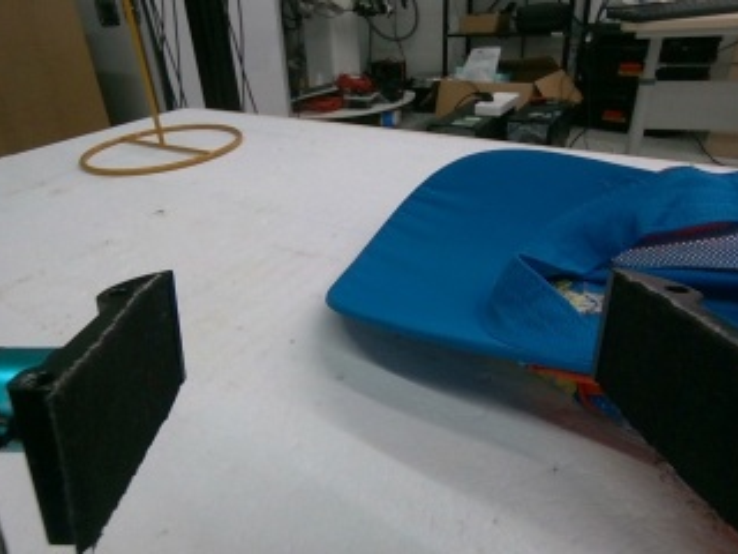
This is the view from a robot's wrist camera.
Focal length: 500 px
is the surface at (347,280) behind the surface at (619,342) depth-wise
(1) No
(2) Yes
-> (2) Yes
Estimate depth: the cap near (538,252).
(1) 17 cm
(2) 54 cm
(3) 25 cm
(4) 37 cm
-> (3) 25 cm
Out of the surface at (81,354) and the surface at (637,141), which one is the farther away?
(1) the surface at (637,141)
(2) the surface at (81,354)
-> (1) the surface at (637,141)
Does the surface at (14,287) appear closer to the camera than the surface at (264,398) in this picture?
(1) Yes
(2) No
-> (2) No
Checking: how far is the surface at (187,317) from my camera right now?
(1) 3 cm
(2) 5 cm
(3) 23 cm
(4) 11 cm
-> (3) 23 cm
